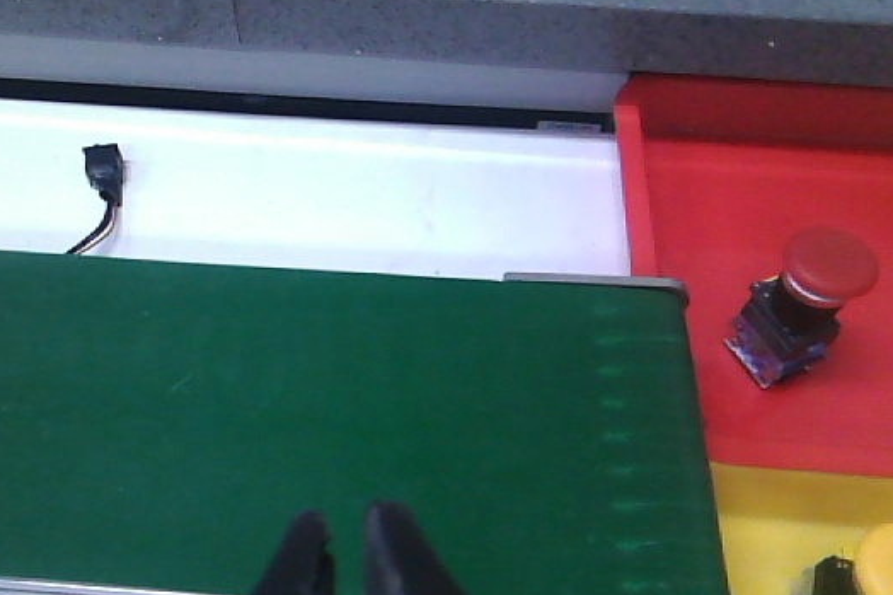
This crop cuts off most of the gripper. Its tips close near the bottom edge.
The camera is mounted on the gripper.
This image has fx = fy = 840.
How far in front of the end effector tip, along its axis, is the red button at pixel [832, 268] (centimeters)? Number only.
24.7
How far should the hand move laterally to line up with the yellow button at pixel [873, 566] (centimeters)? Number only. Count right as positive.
17.6
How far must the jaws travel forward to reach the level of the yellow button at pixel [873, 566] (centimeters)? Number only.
14.7
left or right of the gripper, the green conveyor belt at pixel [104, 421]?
left
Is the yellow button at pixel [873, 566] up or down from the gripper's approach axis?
down
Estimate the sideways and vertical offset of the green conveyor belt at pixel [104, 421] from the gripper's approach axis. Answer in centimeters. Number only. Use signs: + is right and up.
(-9.9, -7.5)
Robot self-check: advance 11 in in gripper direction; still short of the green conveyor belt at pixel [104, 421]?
No
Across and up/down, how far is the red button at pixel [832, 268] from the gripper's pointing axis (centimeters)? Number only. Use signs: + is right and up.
(20.0, -2.4)
